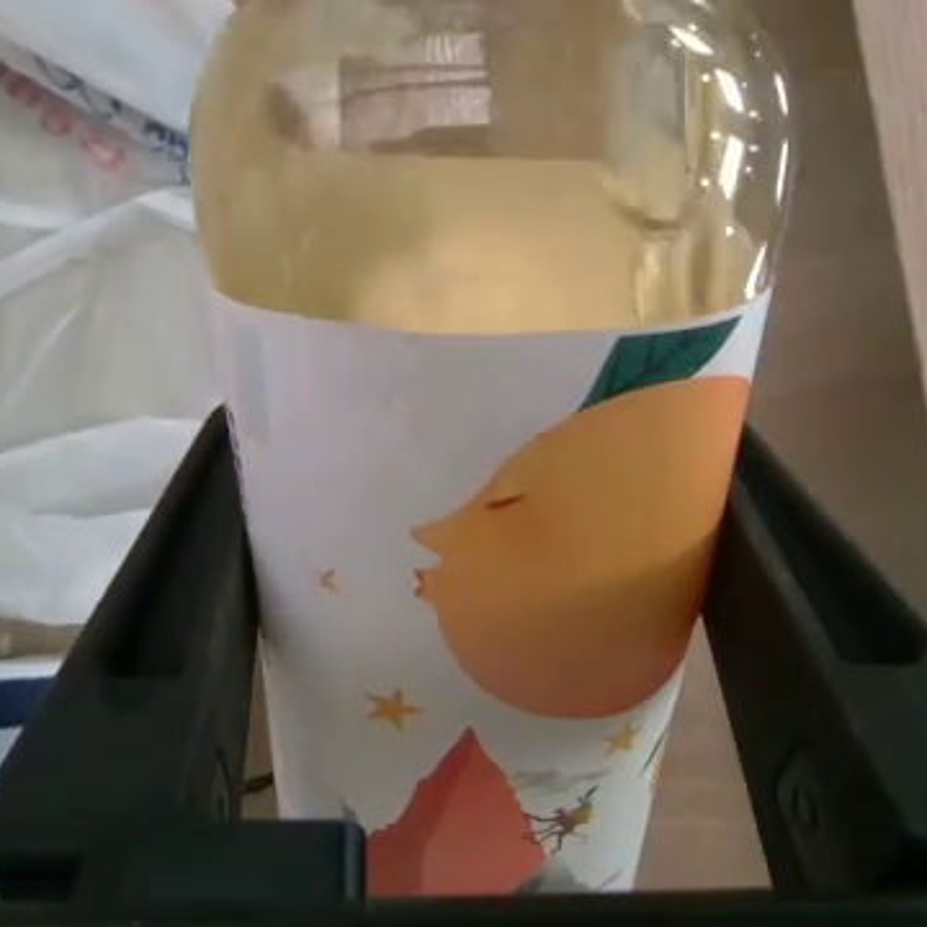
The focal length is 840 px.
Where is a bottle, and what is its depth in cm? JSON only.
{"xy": [495, 168], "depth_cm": 7.1}
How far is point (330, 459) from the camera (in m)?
0.083
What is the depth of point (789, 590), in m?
0.085
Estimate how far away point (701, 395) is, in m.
0.081
